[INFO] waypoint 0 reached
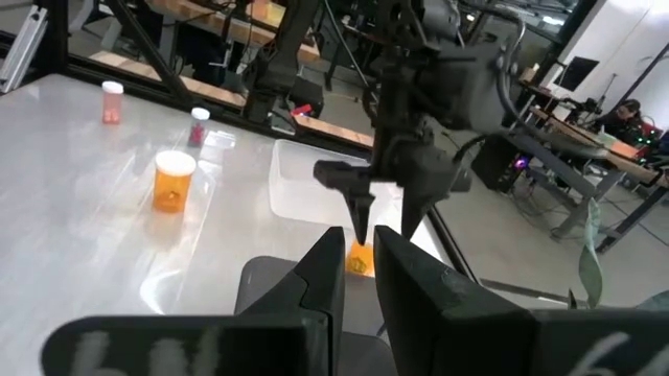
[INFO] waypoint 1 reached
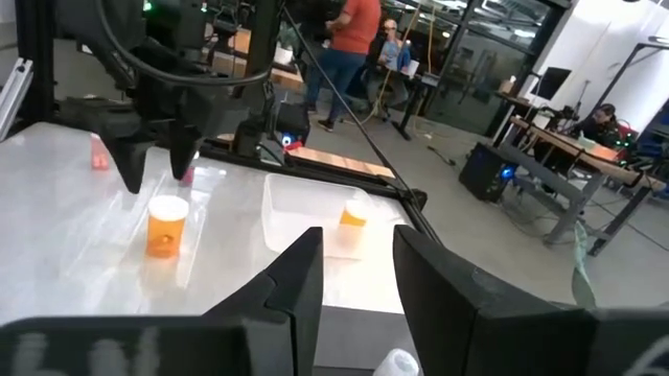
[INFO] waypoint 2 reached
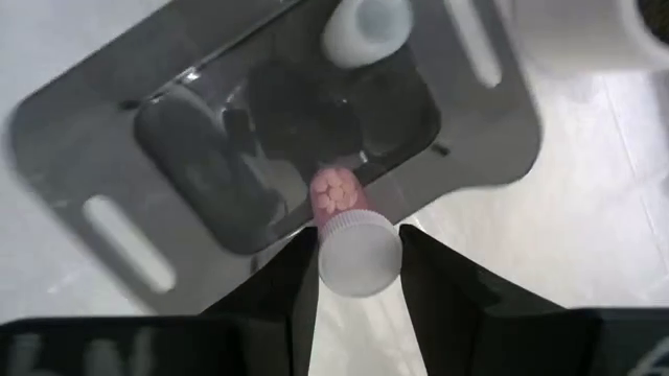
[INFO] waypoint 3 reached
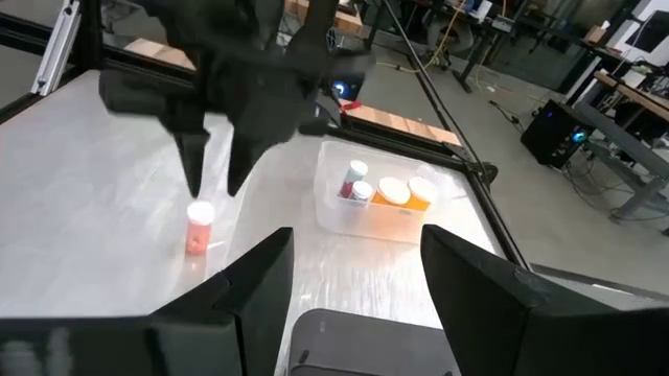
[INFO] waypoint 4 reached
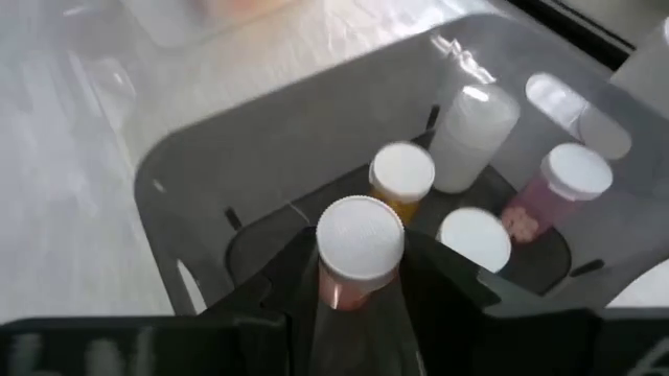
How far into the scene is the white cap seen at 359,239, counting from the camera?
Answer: 3.8 inches
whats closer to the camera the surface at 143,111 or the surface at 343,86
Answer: the surface at 343,86
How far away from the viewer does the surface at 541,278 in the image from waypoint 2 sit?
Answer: 10.5 inches
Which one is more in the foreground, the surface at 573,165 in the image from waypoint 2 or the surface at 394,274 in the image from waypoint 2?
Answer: the surface at 394,274 in the image from waypoint 2
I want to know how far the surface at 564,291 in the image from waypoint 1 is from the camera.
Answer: 91.4 inches
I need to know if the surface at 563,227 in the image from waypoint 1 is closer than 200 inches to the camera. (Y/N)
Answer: Y
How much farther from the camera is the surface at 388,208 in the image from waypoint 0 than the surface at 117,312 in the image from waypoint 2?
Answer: 15.0 inches
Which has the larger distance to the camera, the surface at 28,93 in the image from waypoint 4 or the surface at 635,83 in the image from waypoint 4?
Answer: the surface at 28,93 in the image from waypoint 4
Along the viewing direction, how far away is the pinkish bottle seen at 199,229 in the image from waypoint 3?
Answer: 13.2 inches
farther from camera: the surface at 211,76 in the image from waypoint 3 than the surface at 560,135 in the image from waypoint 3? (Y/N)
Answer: N
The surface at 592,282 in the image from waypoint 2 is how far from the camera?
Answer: 10.8 inches
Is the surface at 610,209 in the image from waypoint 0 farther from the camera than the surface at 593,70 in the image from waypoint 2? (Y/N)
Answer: Y
